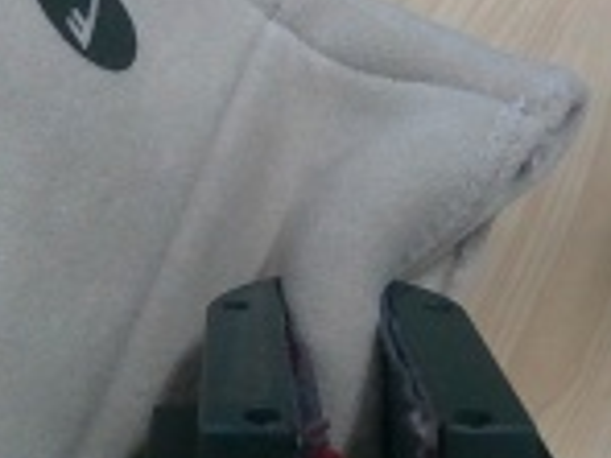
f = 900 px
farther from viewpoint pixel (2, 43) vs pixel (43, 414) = pixel (2, 43)
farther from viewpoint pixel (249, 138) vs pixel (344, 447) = pixel (249, 138)
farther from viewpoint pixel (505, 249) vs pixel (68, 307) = pixel (505, 249)
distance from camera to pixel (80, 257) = 12.0cm
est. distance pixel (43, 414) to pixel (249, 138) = 5.8cm
